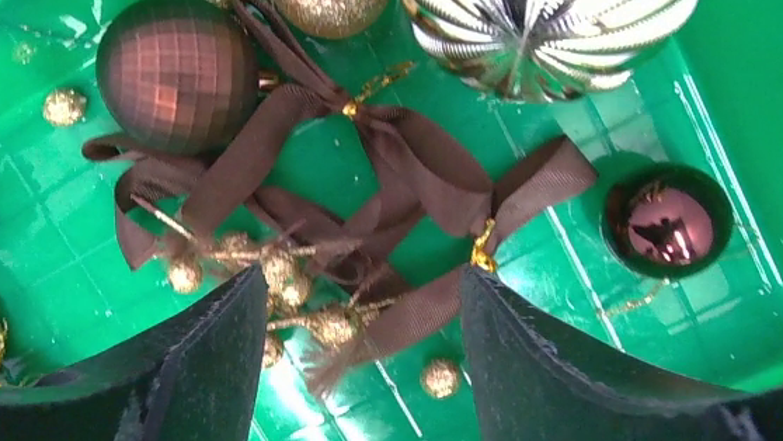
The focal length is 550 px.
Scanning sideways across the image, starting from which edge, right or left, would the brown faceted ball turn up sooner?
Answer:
Left.
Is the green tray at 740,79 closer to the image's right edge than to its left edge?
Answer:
Yes.
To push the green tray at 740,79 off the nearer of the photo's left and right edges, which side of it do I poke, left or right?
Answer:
Left.
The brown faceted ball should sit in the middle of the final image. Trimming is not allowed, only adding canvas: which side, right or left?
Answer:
Left.
